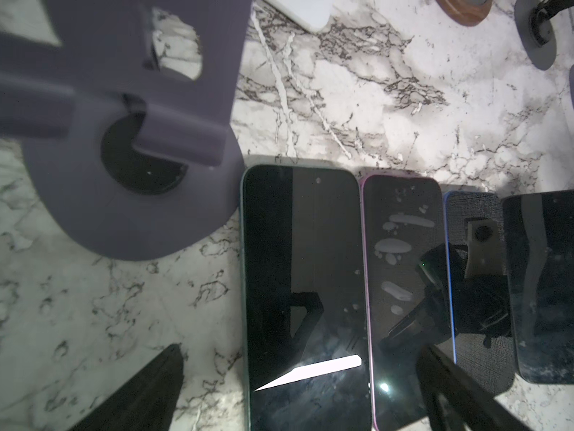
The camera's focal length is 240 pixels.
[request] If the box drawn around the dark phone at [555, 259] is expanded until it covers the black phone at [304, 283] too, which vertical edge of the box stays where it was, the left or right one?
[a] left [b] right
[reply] [b]
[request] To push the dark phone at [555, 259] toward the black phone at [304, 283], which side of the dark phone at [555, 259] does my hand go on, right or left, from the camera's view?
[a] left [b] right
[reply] [b]
